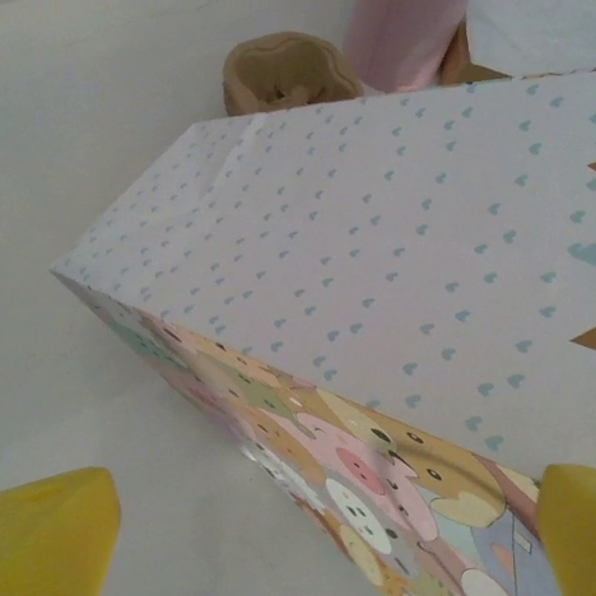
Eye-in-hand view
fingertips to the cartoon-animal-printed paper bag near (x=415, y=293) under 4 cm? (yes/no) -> no
